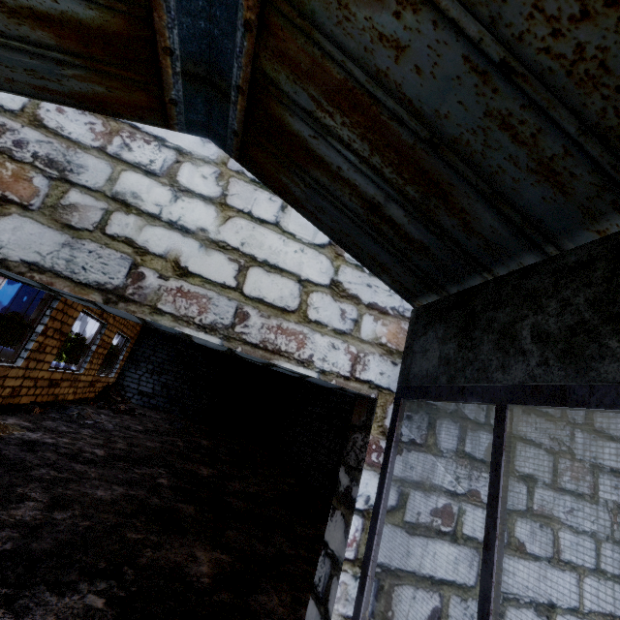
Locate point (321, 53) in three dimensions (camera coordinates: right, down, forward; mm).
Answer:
(44, -1015, 1229)

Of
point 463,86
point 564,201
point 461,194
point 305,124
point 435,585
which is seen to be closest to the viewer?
point 463,86

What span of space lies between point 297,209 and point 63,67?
55.2 inches

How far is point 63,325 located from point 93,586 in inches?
355

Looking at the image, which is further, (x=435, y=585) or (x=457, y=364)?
(x=435, y=585)

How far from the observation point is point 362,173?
1569 mm

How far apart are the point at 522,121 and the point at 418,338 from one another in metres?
1.28

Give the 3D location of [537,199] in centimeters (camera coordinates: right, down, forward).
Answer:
(88, -43, 120)

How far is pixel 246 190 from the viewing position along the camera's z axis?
6.70ft

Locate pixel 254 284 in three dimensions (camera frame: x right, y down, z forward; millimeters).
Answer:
(-344, -158, 1912)

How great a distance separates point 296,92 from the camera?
55.9 inches

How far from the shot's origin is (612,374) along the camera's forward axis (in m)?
0.97

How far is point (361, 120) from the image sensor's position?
1.35 metres

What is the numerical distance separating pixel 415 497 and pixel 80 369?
14.4 metres

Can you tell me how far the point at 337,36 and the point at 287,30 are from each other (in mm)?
231

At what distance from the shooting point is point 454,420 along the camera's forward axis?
213cm

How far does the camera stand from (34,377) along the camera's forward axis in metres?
9.12

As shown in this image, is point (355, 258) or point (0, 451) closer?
point (355, 258)

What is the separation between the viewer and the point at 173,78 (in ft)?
5.39

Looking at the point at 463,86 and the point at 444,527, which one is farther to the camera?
the point at 444,527

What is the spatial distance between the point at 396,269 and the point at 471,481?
150cm

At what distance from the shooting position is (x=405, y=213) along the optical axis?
162 centimetres

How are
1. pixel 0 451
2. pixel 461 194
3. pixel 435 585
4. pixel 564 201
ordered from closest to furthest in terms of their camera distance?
pixel 564 201 → pixel 461 194 → pixel 435 585 → pixel 0 451
